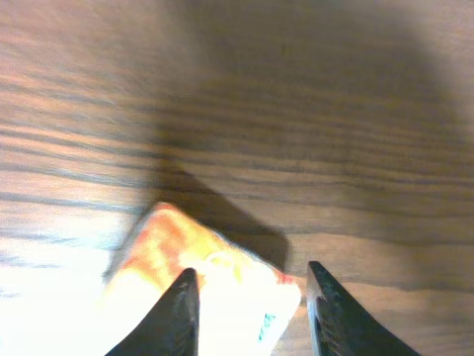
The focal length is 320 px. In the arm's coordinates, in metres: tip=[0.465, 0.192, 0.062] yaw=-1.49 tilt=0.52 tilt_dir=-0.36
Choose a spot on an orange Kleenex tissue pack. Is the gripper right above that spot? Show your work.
Orange Kleenex tissue pack: at (249, 293)
Going straight down, the gripper lands at: (223, 265)
Offset right in the image ≈ 0.011 m
Offset up in the image ≈ -0.012 m
Image right, in the arm's axes = (cos(yaw), sin(yaw)) = (cos(-1.49), sin(-1.49)) = (0.081, -0.997)
Image up, in the arm's axes = (-sin(yaw), cos(yaw)) = (0.997, 0.081)
Move = offset right · image right + offset up · image up = 0.011 · (0.081, -0.997) + (-0.012) · (0.997, 0.081) = (-0.011, -0.012) m
New position = tip + move = (0.465, 0.192) + (-0.011, -0.012) = (0.454, 0.180) m
Distance to move = √((-0.011)² + (-0.012)²) = 0.016 m
Lined up (within 0.02 m)? 0.016 < 0.02, so yes
